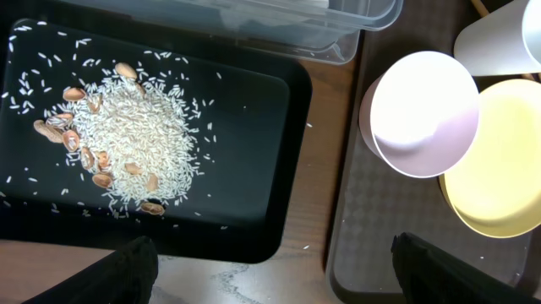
Input: Which is closer to your fingertips, the black tray near column 254, row 114 or the yellow plate near column 491, row 185? Answer in a sentence.
Output: Between the black tray near column 254, row 114 and the yellow plate near column 491, row 185, the closer to the fingers is the black tray.
Input: distance gripper fingertips→the brown serving tray near column 391, row 203? Answer in a sentence.
Output: Measured from the fingertips, the brown serving tray near column 391, row 203 is 25.9 cm away.
